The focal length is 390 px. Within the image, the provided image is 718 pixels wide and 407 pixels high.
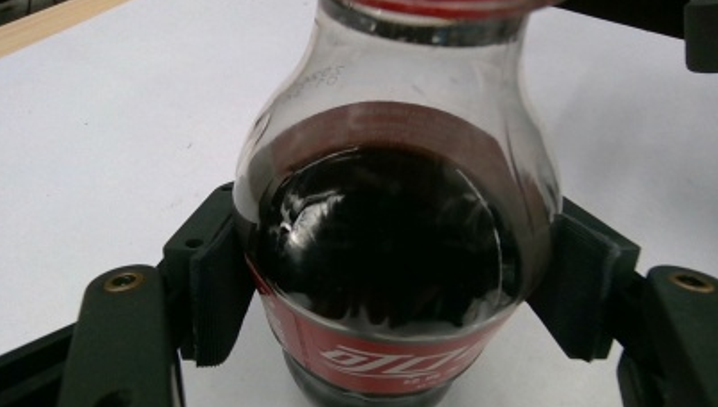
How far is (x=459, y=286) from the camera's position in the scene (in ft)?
0.216

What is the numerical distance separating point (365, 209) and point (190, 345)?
45mm

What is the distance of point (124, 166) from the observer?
211 mm

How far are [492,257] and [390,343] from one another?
0.023 meters

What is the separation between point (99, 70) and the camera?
263 mm

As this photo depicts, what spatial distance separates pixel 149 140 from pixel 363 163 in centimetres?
20.4

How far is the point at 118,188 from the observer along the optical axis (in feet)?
0.662

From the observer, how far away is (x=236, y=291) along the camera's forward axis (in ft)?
0.283

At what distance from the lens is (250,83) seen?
0.856ft

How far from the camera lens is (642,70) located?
290 mm

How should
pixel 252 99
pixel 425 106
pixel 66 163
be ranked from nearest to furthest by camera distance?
pixel 425 106 → pixel 66 163 → pixel 252 99

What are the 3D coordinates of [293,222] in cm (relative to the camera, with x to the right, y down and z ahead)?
(-1.2, 0.3, 6.9)

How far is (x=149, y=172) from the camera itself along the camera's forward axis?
0.209m

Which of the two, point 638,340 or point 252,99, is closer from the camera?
point 638,340

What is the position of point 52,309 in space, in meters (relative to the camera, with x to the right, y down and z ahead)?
(-0.129, 0.045, 0.161)

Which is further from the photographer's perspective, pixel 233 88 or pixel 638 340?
pixel 233 88

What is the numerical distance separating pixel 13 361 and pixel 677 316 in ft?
0.341

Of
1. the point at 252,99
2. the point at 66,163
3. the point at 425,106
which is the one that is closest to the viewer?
the point at 425,106

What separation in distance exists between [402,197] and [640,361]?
5.2 cm

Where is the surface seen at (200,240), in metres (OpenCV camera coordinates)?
(-0.031, 0.007, 0.077)

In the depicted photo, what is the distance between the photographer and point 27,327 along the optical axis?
0.156 meters

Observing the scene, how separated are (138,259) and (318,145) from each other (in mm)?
150

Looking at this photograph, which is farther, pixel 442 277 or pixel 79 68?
pixel 79 68
